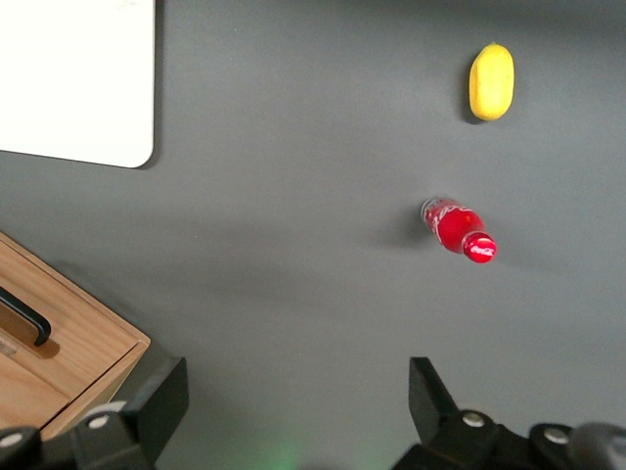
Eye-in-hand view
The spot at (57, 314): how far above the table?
approximately 7.3 cm
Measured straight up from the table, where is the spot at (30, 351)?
approximately 14.3 cm
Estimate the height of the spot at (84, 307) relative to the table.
approximately 3.3 cm
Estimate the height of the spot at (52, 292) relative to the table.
approximately 4.8 cm
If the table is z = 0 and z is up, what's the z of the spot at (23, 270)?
approximately 4.6 cm
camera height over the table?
approximately 52.9 cm
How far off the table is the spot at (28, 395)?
approximately 18.3 cm
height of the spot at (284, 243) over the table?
approximately 0.0 cm
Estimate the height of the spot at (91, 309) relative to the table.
approximately 2.8 cm
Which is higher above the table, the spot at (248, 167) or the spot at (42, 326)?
the spot at (42, 326)
